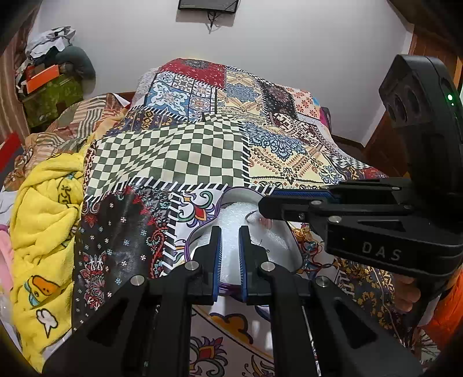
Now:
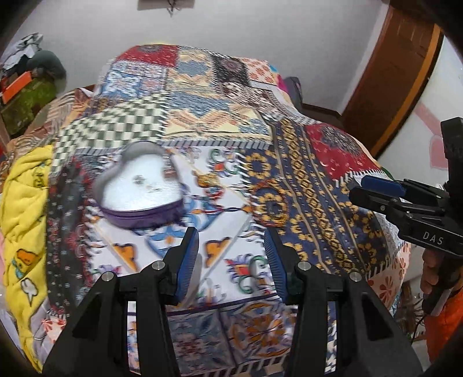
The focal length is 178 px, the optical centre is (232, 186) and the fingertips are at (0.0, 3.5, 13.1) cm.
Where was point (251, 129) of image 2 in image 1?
[330, 178]
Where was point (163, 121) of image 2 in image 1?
[246, 159]
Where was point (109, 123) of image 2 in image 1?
[178, 150]
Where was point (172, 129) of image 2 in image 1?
[257, 170]
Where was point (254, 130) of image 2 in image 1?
[332, 179]
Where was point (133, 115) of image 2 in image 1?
[208, 144]
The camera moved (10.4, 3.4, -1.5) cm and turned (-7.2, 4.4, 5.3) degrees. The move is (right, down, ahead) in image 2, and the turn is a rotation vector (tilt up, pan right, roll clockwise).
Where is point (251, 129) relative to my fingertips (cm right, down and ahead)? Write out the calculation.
In image 1: (330, 178)
Lens distortion: too large to triangulate
Depth: about 27.4 cm
Right of the camera: about 3.1 cm
Down from the camera: about -9.2 cm
Offset = (right, down, depth) - fingertips = (3.1, -9.2, 27.4) - (0.0, 3.5, 13.1) = (3.1, -12.7, 14.3) cm
If I closed now, would that point be between the fingertips? no
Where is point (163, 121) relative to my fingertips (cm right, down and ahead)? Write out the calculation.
In image 1: (246, 159)
Lens distortion: too large to triangulate
Depth: about 25.3 cm
Right of the camera: about -10.8 cm
Down from the camera: about -10.3 cm
Offset = (right, down, depth) - fingertips = (-10.8, -10.3, 25.3) - (0.0, 3.5, 13.1) = (-10.8, -13.8, 12.2) cm
If I closed now, would that point be between the fingertips? no
